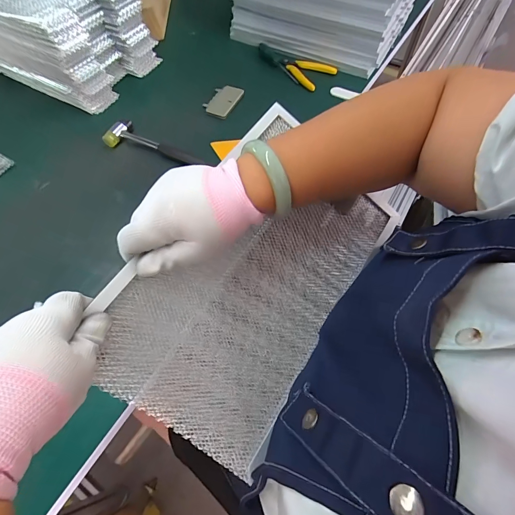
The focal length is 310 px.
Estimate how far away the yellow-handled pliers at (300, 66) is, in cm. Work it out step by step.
Opposite edges: (257, 48), (337, 74)
True span across the view ≈ 17.7 cm
Apparent span = √((337 − 257)² + (74 − 48)²) = 84 px
Distance = focal length × true span / apparent span = 310 × 17.7 / 84 = 65.3 cm
